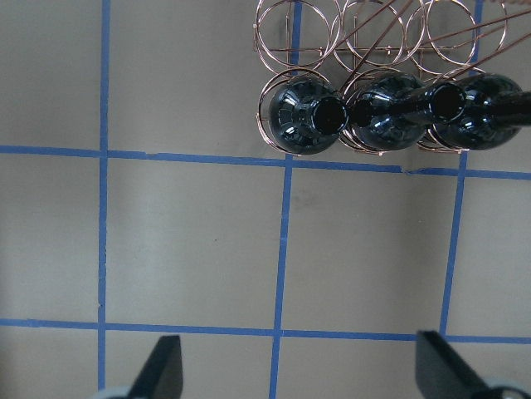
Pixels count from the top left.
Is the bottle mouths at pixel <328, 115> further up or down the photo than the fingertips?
up

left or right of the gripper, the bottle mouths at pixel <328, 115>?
right

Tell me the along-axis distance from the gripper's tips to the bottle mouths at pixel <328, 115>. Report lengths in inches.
4.1

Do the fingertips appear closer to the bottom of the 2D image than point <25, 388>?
no

